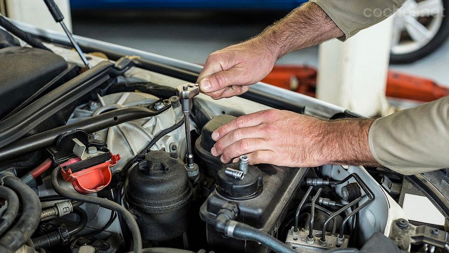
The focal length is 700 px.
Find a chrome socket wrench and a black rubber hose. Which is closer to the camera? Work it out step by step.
Chrome socket wrench: pixel (186, 108), depth ≈ 110.5 cm
Black rubber hose: pixel (102, 204), depth ≈ 97.8 cm
Comparison: 97.8 < 110.5
Closer: black rubber hose
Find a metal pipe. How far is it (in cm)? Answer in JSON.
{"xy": [360, 206], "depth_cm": 105.1}
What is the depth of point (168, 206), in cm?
103.8
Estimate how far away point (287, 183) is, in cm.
107.7
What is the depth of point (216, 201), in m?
0.986
